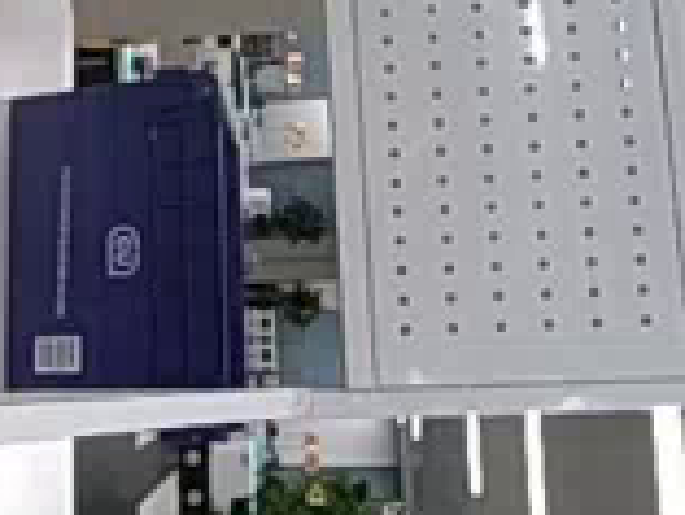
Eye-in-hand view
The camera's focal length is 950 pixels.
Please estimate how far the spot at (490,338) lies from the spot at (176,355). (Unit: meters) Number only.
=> 0.845
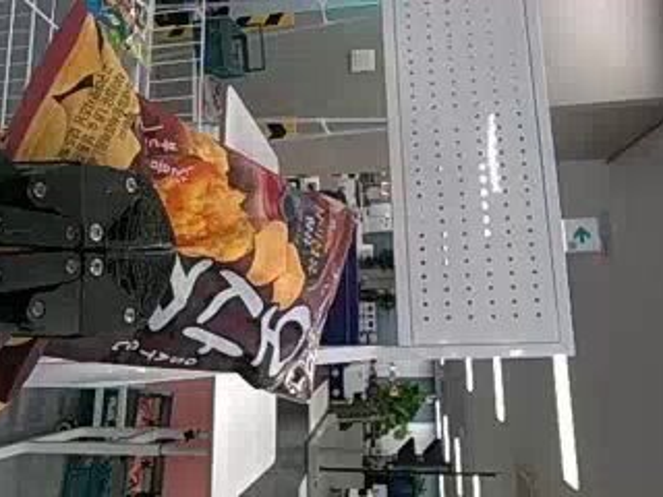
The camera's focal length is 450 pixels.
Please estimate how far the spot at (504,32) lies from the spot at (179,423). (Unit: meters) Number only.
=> 1.887
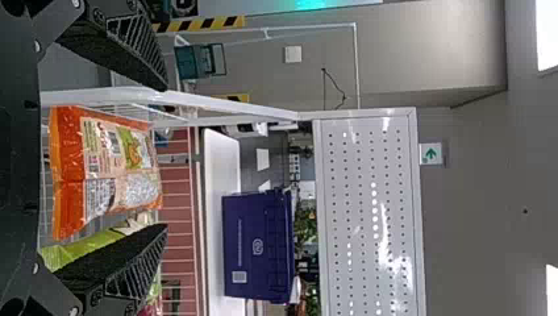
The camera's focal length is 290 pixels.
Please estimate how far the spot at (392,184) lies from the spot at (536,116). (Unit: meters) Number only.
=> 1.921
